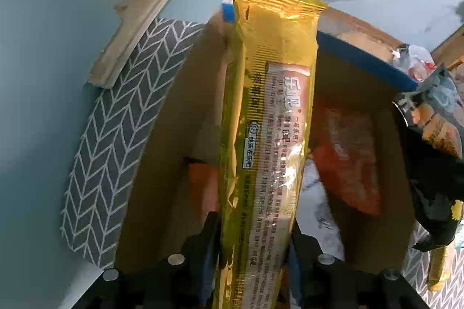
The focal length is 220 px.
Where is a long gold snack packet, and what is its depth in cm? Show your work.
Pixel: (269, 92)
Edge pixels: (220, 162), (301, 173)
Span in the image = √((301 - 220)² + (173 - 162)²) = 82 px
Real span ≈ 3.0 cm
Distance = focal length · real span / span in the image = 220 · 3.0 / 82 = 8.0 cm
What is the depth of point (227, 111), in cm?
7.7
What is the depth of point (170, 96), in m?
0.156
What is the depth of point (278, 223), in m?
0.083
